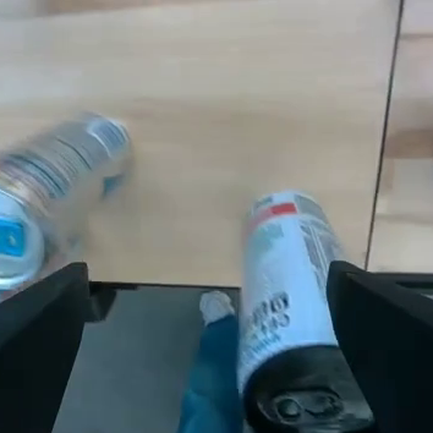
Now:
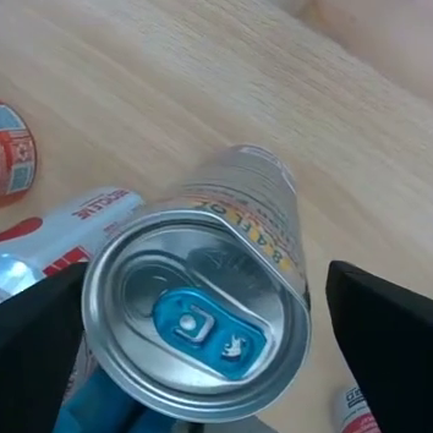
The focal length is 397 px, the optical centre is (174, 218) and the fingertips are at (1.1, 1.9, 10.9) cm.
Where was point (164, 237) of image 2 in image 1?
out of view
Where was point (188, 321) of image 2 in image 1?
out of view
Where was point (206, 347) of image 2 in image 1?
[0, 247]
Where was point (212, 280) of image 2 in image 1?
out of view
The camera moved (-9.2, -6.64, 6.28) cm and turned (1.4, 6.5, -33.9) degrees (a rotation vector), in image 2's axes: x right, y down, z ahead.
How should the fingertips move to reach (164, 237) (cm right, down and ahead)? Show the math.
In image 1: out of view, so can't triangulate
Estimated depth ≈ 9.8 cm
Right of the camera = (x - centre x) × depth / focal length = (164 - 174) × 9.8 / 397 = -0.2 cm
Down from the camera = (y - centre y) × depth / focal length = (237 - 218) × 9.8 / 397 = 0.5 cm
Offset = (right, down, depth) - fingertips = (-0.2, 0.5, 9.8) - (1.1, 1.9, 10.9) = (-1.3, -1.4, -1.1) cm
Would the fingertips close on that exact spot? maybe
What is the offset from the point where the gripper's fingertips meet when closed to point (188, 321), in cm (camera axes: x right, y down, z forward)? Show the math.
In image 1: out of view, so can't triangulate
Estimated depth ≈ 9.8 cm
Right of the camera = (x - centre x) × depth / focal length = (188 - 174) × 9.8 / 397 = 0.3 cm
Down from the camera = (y - centre y) × depth / focal length = (321 - 218) × 9.8 / 397 = 2.5 cm
Offset = (right, down, depth) - fingertips = (0.3, 2.5, 9.8) - (1.1, 1.9, 10.9) = (-0.8, 0.6, -1.1) cm
Would the fingertips close on that exact spot? yes
